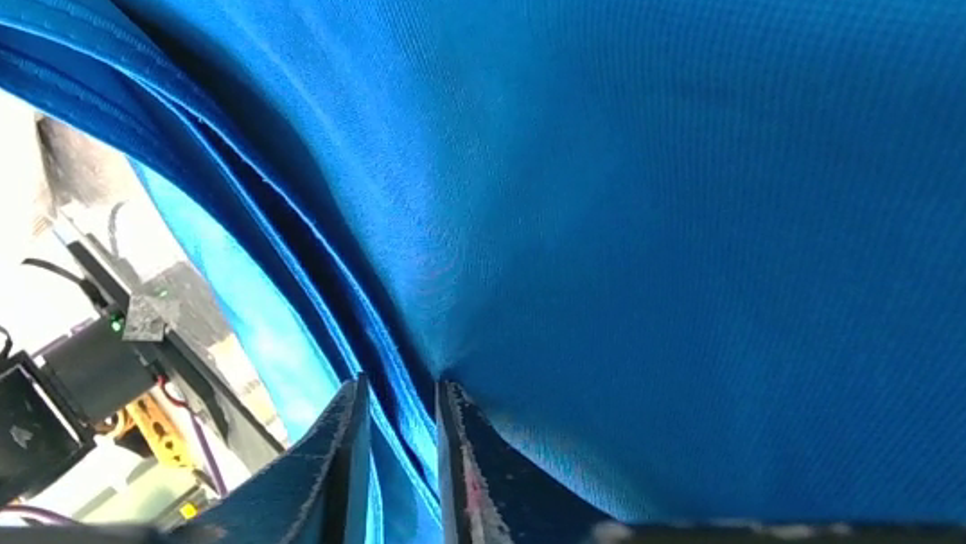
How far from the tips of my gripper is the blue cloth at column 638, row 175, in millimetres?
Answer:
about 85 mm
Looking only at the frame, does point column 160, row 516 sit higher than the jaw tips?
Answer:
no
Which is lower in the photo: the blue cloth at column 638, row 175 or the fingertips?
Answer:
the fingertips
